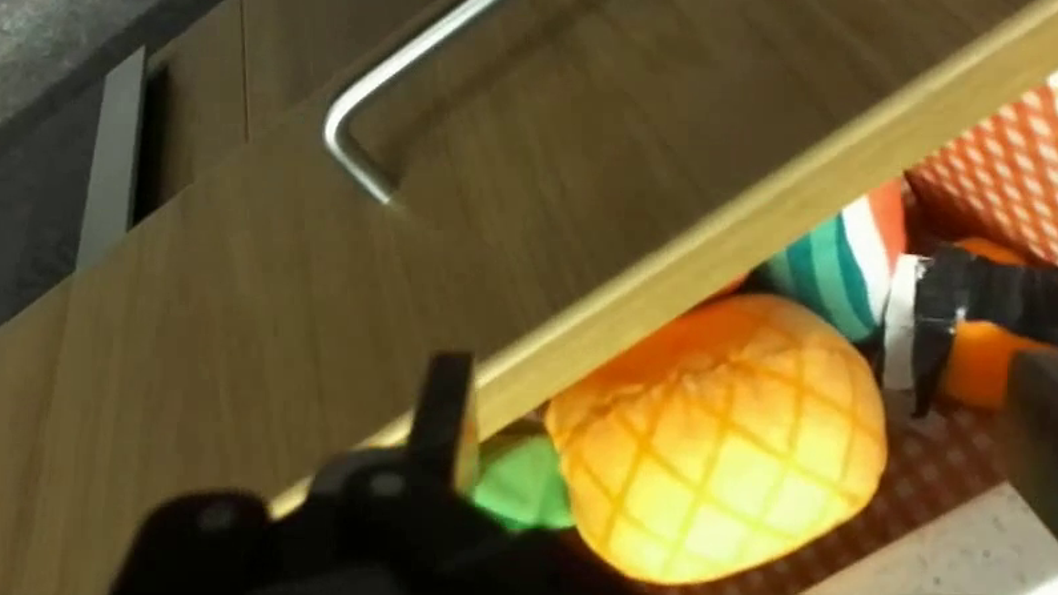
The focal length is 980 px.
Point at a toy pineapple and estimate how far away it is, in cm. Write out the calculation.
Location: (733, 447)
Endpoints: (571, 517), (870, 367)
Size in the image = sqrt((870 - 571)**2 + (517 - 367)**2) = 335 px
Real size ~ 9.8 cm
Distance = focal length * real size / size in the image = 980 * 9.8 / 335 = 28.7 cm
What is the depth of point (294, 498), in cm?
22.3
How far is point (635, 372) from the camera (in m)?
0.29
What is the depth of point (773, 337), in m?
0.28
